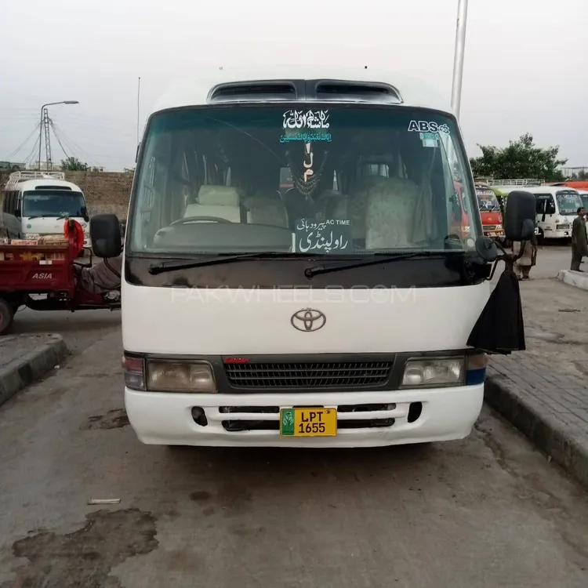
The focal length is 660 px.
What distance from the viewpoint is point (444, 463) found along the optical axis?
177 inches

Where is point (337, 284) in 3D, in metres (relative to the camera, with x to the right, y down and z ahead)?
(0.24, -0.05, 3.59)

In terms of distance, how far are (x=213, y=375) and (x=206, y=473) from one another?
1005mm

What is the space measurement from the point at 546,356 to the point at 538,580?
451 centimetres

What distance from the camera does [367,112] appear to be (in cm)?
399

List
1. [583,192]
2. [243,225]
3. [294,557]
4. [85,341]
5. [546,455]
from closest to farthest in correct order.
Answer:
[294,557], [243,225], [546,455], [85,341], [583,192]

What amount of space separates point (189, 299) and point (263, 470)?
4.66ft

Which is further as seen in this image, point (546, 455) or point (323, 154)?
point (546, 455)

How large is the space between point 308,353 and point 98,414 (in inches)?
112

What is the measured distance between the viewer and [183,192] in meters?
3.97

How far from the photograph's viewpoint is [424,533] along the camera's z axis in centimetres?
351

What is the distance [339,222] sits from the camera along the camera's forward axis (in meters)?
3.84

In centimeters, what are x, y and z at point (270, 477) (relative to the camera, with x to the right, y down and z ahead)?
(-15, 119, 424)

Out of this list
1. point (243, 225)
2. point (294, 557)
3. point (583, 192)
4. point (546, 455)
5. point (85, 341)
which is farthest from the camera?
point (583, 192)

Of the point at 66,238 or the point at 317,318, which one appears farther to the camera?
the point at 66,238

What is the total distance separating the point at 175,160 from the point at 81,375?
12.7ft

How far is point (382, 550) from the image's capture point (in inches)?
131

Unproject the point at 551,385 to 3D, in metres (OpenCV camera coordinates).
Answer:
(2.34, 0.83, 5.95)

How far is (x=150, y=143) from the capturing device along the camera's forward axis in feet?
13.1

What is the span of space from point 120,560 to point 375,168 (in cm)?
260

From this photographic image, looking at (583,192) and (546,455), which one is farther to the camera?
(583,192)

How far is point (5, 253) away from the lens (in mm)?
8750

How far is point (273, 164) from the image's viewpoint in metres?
3.96
